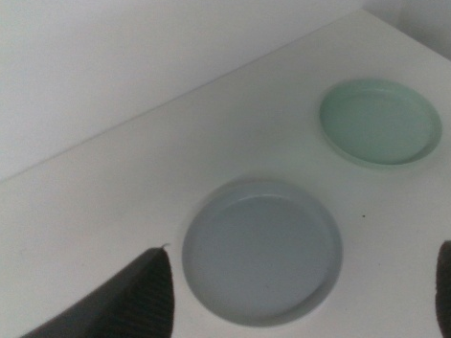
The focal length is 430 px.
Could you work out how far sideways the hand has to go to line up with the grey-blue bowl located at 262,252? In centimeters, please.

left: 3.7 centimeters

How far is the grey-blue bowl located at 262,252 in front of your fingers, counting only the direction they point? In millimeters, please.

362 millimeters

